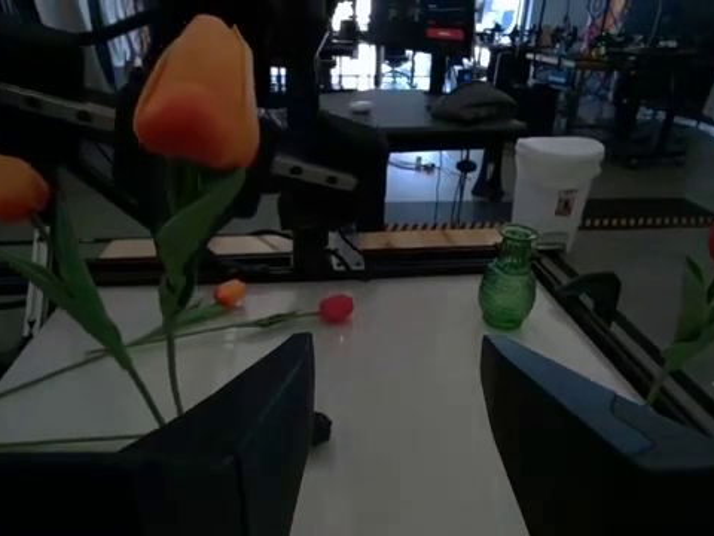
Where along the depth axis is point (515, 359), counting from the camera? 0.090m
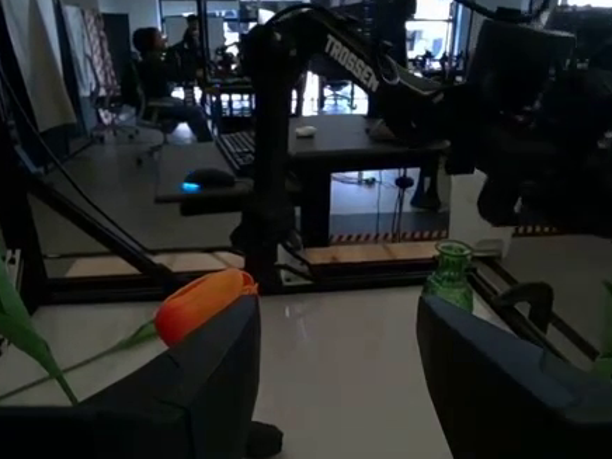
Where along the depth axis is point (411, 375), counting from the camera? 0.577m
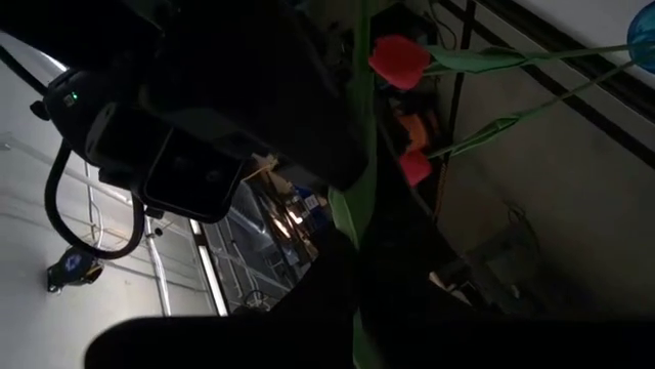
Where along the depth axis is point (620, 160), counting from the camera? 1.507m
